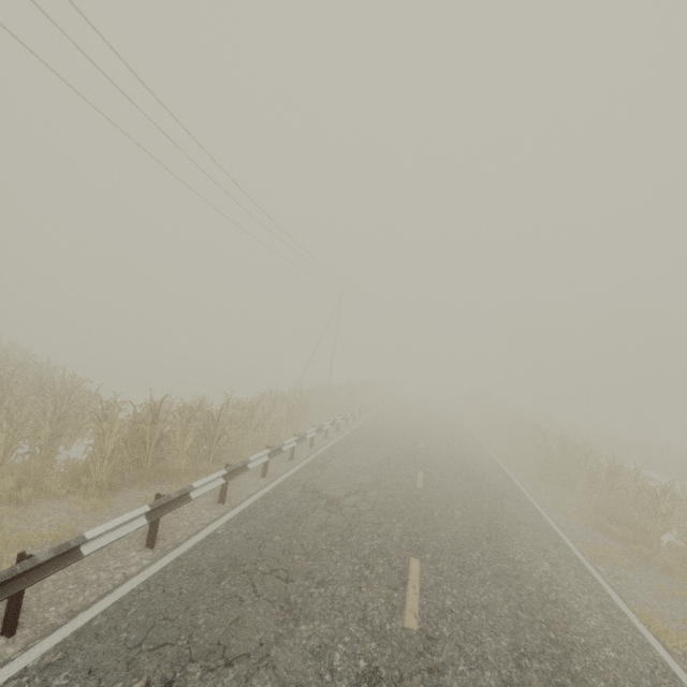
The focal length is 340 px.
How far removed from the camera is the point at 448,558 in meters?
6.38

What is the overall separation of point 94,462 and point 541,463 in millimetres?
18069

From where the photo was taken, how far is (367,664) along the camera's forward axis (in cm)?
381

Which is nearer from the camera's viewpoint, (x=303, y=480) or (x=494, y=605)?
(x=494, y=605)

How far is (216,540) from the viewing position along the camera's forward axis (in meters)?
5.87

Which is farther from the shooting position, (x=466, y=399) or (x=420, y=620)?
(x=466, y=399)

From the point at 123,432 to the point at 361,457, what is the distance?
7.66 metres

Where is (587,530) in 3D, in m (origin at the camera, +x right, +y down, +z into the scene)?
(6.97, 5.35, 9.80)

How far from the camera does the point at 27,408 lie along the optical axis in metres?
8.53

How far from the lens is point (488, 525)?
27.2 feet

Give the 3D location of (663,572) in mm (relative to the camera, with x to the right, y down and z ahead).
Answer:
(7463, 5338, 8000)

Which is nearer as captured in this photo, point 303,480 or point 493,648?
point 493,648

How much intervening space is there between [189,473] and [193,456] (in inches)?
40.4

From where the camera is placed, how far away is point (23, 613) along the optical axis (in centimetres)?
404

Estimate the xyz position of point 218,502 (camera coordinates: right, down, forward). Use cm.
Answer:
(-275, 351, 755)

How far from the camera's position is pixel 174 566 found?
505 cm

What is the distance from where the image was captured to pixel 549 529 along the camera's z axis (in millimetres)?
8914

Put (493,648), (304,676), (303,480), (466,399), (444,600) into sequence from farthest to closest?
(466,399) > (303,480) > (444,600) > (493,648) > (304,676)

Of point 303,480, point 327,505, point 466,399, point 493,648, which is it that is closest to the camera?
point 493,648

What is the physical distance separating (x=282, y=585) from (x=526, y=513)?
25.8 feet
